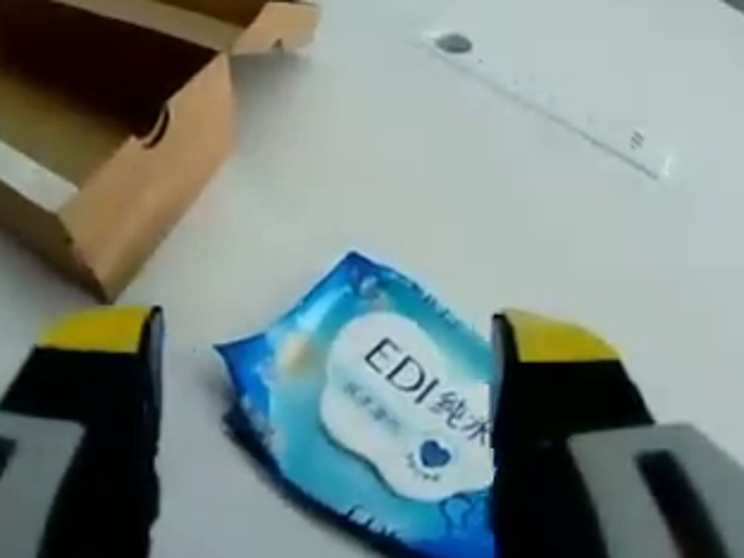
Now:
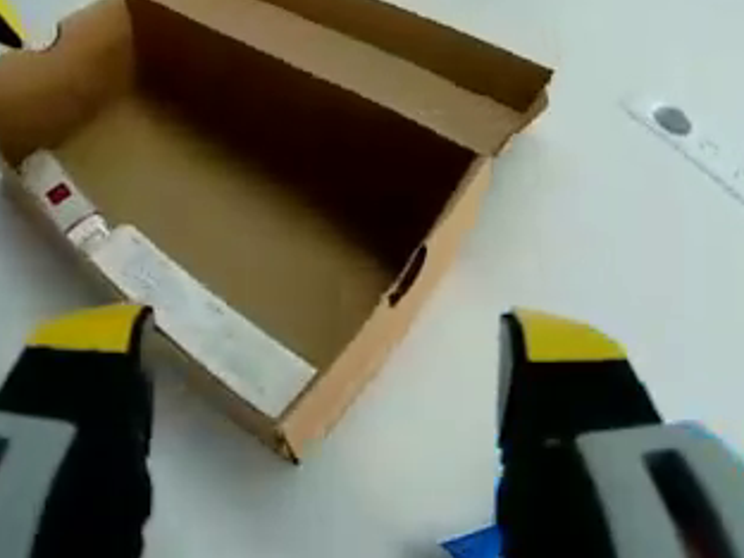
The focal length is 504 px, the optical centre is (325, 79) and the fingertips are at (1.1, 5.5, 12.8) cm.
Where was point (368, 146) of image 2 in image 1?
[156, 71]
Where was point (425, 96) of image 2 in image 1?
[201, 29]
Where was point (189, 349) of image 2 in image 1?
[17, 193]
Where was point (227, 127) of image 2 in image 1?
[67, 78]
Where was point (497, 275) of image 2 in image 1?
[265, 161]
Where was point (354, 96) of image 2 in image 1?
[138, 28]
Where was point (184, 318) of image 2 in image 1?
[16, 176]
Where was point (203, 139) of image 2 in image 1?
[53, 92]
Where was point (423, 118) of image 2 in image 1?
[186, 35]
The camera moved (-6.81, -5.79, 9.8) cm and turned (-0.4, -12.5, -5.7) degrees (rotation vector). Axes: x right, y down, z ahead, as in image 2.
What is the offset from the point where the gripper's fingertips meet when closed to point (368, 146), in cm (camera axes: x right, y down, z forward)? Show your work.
In image 1: (156, 71)
Lens distortion: too large to triangulate
Depth ≈ 27.6 cm
Right of the camera = (x − centre x) × depth ÷ focal length = (368 − 325) × 27.6 ÷ 504 = 2.4 cm
Down from the camera = (y − centre y) × depth ÷ focal length = (146 − 79) × 27.6 ÷ 504 = 3.7 cm
From the fingertips = (right, down, depth) − fingertips = (2.4, 3.7, 27.6) − (1.1, 5.5, 12.8) = (1.3, -1.8, 14.8) cm
If I closed now, would that point be between the fingertips? no
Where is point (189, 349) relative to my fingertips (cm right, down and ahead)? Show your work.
In image 1: (17, 193)
Lens distortion: too large to triangulate
Depth ≈ 17.4 cm
Right of the camera ≈ -5.4 cm
Down from the camera ≈ 10.7 cm
From the fingertips = (right, down, depth) − fingertips = (-5.4, 10.7, 17.4) − (1.1, 5.5, 12.8) = (-6.5, 5.2, 4.6) cm
If I closed now, would that point be between the fingertips? no
